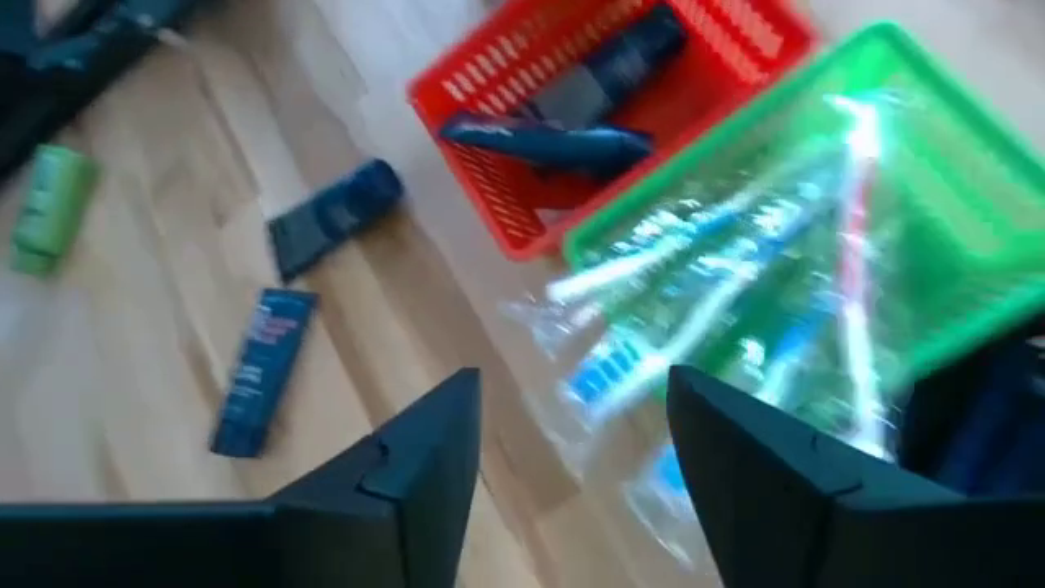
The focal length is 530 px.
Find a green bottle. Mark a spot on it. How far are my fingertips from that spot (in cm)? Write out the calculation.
Where the fingertips would meet: at (584, 385), depth ≈ 10.9 cm
Green bottle: at (62, 169), depth ≈ 39.4 cm
Forward = object depth - fingertip depth = 39.4 - 10.9 = 28.5 cm
Right of the fingertips ≈ -36.4 cm
Down from the fingertips ≈ -11.3 cm
Total distance = sqrt(forward^2 + right^2 + down^2) = sqrt(28.5^2 + (-36.4)^2 + (-11.3)^2) = 47.6 cm
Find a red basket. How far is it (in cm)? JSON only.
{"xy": [539, 35], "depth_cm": 27.1}
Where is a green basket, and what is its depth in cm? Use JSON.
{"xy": [964, 177], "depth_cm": 19.9}
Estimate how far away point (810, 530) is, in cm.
6.1
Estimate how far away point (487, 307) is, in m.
0.290
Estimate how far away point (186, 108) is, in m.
0.391
